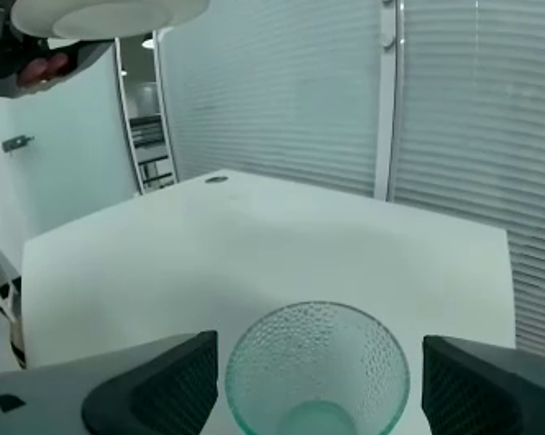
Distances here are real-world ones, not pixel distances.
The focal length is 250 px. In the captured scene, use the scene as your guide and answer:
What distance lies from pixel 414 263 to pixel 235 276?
0.784 ft

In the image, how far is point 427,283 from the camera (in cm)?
25.7

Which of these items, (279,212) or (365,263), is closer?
(365,263)

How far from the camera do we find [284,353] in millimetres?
104

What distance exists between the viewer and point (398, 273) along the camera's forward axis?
28.2 cm

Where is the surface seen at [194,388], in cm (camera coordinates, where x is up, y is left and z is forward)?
(-5.7, 2.8, 7.4)

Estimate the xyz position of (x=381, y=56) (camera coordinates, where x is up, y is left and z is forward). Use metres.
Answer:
(0.324, -0.209, 0.407)

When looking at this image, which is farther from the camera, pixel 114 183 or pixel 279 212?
pixel 114 183

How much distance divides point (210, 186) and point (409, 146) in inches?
19.74

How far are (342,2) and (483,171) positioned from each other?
486 millimetres

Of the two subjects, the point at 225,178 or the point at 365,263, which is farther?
the point at 225,178

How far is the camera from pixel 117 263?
0.376 meters

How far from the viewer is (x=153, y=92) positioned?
9.064ft

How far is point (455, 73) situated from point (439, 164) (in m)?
0.186

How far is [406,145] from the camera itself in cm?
46.1

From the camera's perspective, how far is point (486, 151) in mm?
350

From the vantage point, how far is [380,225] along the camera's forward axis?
0.389 metres

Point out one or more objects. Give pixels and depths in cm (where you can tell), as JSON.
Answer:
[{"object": "desk", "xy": [278, 253], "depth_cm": 35.8}, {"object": "clear glass bowl", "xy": [319, 350]}, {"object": "white plate", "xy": [109, 2]}]
